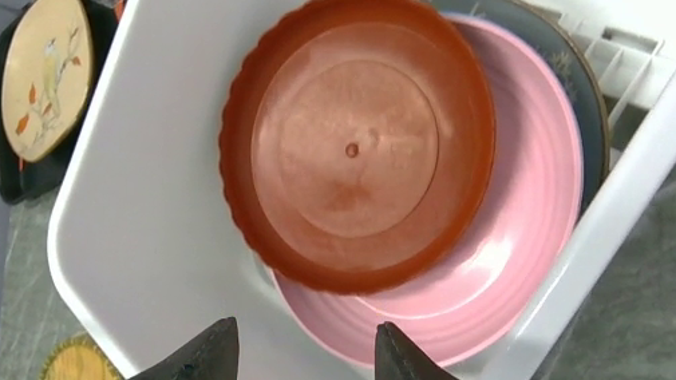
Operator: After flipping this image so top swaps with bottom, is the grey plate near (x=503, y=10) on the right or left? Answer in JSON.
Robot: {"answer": "right"}
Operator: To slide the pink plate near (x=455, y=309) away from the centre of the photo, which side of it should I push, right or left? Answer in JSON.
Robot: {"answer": "left"}
